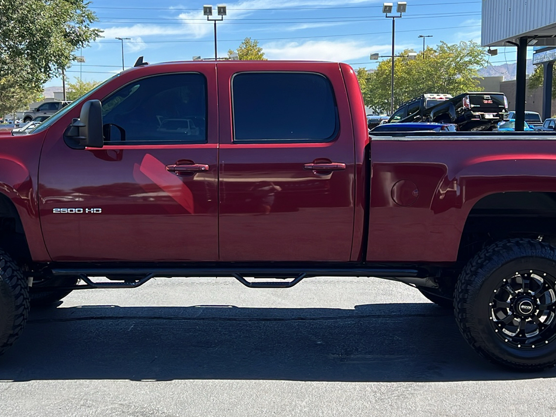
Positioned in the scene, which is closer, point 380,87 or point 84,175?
point 84,175

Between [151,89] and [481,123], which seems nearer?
[151,89]

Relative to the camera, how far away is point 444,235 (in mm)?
4441

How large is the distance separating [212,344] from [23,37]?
28.6m

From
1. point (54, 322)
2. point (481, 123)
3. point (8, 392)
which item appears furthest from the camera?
point (481, 123)

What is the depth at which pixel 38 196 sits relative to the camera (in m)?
4.37

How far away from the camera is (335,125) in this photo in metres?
4.47

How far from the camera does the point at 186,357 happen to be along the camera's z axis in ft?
15.7

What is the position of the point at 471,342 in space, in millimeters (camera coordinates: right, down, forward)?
(1300, 898, 4461)

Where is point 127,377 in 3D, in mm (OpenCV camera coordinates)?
(-1007, 1126, 4407)

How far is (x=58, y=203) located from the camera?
437 cm

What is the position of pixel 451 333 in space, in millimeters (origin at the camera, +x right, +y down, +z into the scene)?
(1400, 1003, 5353)

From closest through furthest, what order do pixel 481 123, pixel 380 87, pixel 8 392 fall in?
pixel 8 392 → pixel 481 123 → pixel 380 87

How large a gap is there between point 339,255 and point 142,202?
1.38 meters

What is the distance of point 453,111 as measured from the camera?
23893mm

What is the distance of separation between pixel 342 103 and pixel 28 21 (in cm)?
2840

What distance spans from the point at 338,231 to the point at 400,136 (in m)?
0.96

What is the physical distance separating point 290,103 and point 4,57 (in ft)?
96.2

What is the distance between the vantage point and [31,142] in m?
4.44

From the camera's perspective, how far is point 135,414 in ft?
12.6

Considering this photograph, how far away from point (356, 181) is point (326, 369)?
51.6 inches

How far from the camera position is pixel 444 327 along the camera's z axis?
5481 mm

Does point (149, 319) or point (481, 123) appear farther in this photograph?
point (481, 123)
